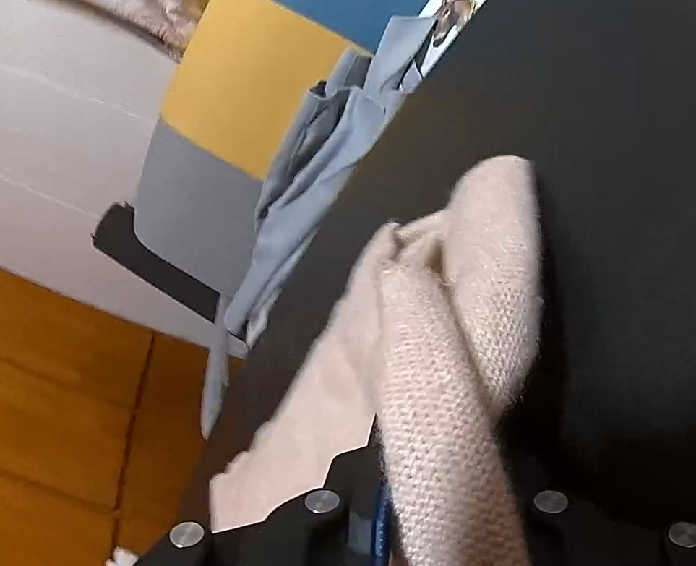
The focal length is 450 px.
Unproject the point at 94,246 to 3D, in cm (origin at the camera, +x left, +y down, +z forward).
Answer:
(90.7, -12.9, 138.4)

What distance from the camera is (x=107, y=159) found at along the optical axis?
120.2 centimetres

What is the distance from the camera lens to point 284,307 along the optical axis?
1.680 ft

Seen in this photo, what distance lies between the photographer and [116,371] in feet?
4.576

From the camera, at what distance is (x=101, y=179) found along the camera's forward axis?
1.238 m

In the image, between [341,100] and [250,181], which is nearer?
[341,100]

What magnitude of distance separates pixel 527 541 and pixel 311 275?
39.9 centimetres

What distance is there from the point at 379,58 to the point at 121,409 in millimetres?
1286

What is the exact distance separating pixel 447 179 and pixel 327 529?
0.780 feet

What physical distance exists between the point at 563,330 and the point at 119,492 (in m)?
1.354

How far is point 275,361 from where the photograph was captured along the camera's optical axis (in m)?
0.479

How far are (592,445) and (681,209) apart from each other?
0.282 feet

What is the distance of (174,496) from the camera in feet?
3.853

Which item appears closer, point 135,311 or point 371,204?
point 371,204

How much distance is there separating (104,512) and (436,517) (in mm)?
1338

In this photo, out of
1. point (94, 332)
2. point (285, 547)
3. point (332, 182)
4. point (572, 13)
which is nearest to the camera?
point (285, 547)

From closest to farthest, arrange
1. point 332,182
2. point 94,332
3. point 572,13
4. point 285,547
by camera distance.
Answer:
point 285,547
point 572,13
point 332,182
point 94,332

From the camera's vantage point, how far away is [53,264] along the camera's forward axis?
140.2 cm

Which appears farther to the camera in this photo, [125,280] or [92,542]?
[125,280]

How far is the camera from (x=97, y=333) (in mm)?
1464

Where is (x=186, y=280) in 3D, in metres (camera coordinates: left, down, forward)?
(0.485, -0.011, 1.262)

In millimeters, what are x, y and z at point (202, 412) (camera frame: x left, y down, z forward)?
(334, 282, 932)

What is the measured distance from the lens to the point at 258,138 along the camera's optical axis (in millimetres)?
937
